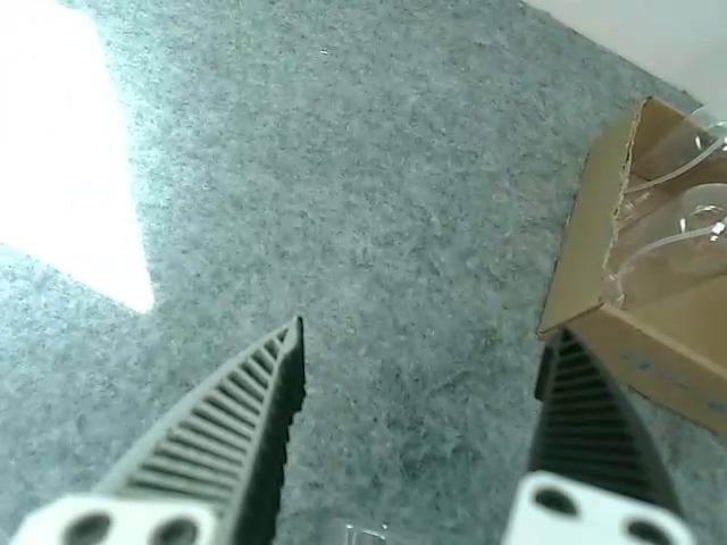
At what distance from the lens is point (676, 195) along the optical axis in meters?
0.304

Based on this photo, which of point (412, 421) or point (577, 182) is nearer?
point (412, 421)

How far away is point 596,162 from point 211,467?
0.939 feet

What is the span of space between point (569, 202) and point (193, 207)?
20.5 cm

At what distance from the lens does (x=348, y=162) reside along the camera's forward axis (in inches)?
10.70

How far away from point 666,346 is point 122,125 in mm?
274

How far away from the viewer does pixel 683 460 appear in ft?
0.825

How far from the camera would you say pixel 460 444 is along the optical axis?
232 millimetres

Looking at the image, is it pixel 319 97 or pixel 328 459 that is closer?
pixel 328 459

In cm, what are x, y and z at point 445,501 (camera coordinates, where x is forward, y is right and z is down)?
(22.2, 3.6, 9.5)

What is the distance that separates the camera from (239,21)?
0.291 m

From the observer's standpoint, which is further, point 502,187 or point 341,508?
point 502,187

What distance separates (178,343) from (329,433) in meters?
0.076

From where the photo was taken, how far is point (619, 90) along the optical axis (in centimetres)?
33.6

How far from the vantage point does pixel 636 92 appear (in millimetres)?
339

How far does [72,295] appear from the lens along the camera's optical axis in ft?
0.721

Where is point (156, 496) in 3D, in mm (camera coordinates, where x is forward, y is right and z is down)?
(79, -32, 33)

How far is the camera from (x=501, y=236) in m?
0.276

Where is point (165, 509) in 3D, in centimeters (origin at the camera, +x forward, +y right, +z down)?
(7.3, -2.8, 3.3)

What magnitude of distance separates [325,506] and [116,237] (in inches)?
5.88

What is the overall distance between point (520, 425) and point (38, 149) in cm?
26.0
